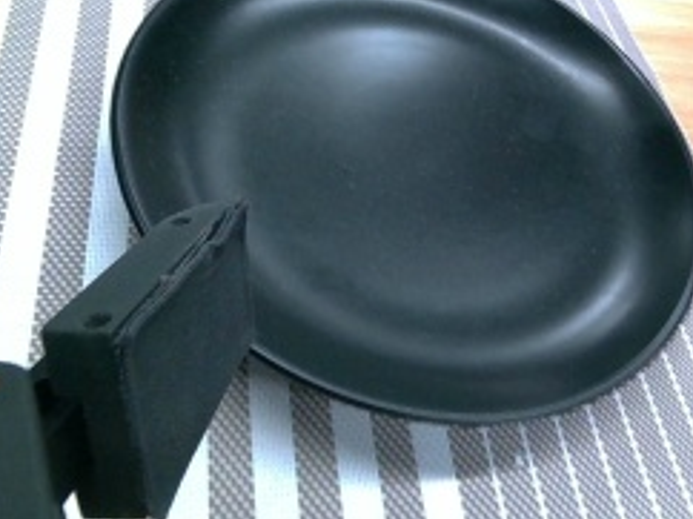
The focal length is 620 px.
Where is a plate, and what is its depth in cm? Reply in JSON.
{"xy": [365, 87], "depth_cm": 25.6}
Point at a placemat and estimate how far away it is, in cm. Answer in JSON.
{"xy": [685, 460], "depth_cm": 20.5}
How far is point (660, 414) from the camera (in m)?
0.211
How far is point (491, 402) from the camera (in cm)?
17.4
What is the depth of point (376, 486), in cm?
17.3
